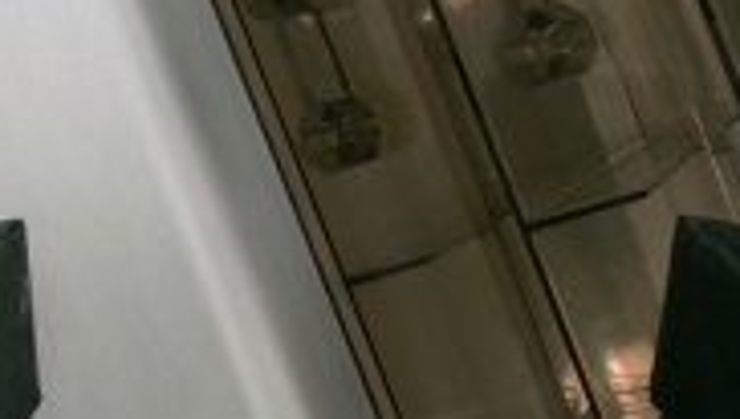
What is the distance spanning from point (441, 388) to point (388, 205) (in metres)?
0.03

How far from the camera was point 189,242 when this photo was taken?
0.431ft

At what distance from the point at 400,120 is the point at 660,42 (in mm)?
39

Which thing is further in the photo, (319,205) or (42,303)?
(319,205)

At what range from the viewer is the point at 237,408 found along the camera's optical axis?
0.426 ft

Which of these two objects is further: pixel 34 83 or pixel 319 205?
pixel 319 205

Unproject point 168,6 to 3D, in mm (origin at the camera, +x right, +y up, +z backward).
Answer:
(-33, 33, -142)

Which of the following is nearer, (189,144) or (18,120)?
(18,120)

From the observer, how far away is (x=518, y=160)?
12.9 centimetres

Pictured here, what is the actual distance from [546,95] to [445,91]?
16 mm

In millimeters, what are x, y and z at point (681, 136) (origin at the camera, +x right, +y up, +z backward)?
(39, 9, -116)

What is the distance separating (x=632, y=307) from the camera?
0.12 m

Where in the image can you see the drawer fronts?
(632, 34)

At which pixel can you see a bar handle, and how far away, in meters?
(319,67), 0.143 meters

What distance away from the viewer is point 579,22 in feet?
0.39

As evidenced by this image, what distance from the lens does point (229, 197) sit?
5.53 inches

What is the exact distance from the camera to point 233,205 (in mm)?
141

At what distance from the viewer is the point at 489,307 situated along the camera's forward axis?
0.14m
